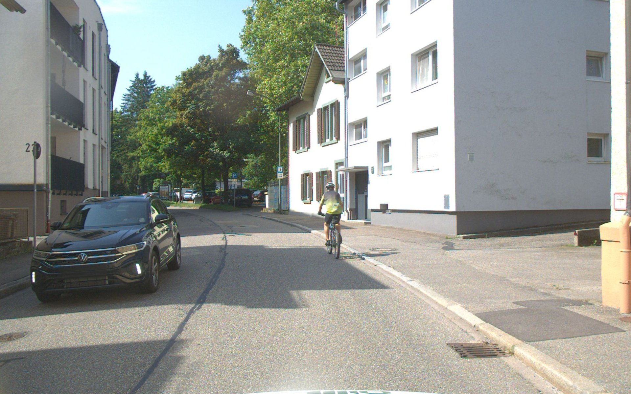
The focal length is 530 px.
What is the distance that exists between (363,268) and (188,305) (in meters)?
4.55

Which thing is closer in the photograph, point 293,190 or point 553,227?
point 553,227

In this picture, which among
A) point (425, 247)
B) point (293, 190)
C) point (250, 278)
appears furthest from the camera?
point (293, 190)

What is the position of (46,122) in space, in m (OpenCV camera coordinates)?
(-10.23, -2.53, 19.77)

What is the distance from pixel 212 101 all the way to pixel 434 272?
4158 centimetres

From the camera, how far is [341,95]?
2646 centimetres

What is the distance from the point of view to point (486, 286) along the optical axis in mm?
8508

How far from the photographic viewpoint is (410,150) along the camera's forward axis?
1984cm

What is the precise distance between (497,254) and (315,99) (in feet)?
61.2

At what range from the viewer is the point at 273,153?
53.6 meters

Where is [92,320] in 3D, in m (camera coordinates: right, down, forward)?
(-2.93, 1.56, 6.82)

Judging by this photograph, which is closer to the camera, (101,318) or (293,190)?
(101,318)

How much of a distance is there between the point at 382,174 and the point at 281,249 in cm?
849

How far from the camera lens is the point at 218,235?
762 inches

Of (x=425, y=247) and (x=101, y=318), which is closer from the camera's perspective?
(x=101, y=318)

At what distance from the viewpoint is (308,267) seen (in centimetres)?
1113

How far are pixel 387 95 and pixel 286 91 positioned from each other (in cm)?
2292

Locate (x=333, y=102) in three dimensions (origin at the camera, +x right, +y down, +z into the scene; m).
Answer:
(0.64, -4.50, 27.55)

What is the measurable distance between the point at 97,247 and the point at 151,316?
2113mm

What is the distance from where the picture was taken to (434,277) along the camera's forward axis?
9470mm

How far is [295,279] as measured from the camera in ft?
31.1

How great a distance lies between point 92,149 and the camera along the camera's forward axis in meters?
27.4

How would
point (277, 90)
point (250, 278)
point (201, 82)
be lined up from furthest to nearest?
point (201, 82)
point (277, 90)
point (250, 278)
